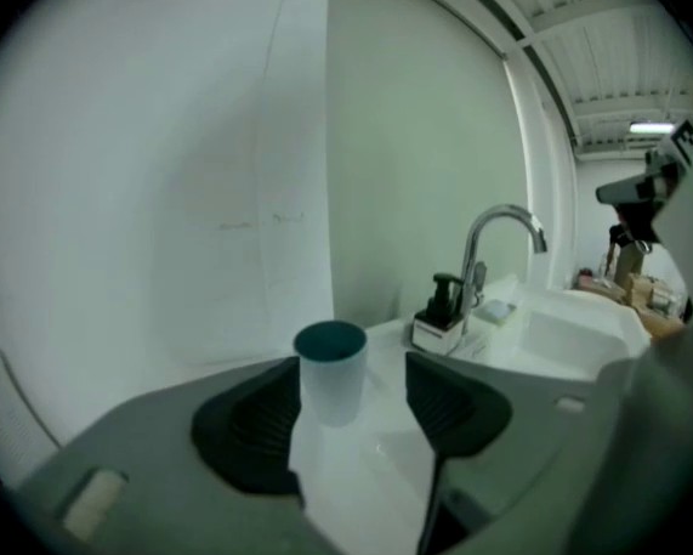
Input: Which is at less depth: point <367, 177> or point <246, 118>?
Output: point <246, 118>
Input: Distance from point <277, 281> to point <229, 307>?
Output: 9.6 centimeters
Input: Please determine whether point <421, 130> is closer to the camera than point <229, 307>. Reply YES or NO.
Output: NO
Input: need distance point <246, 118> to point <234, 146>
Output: 5.5 centimeters
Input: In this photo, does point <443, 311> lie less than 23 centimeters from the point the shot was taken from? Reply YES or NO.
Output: NO
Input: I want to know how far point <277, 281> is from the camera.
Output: 31.2 centimeters
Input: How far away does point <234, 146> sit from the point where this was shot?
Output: 22.5 centimeters
